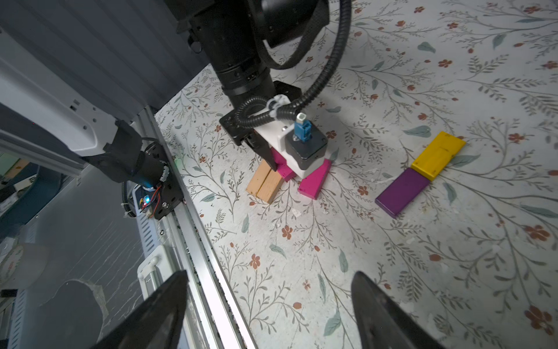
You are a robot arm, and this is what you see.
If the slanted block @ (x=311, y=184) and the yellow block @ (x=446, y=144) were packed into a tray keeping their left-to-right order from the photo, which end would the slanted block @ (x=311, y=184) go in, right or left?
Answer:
left
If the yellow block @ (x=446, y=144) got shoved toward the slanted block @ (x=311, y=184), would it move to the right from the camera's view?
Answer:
no
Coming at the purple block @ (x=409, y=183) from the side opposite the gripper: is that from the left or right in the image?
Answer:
right
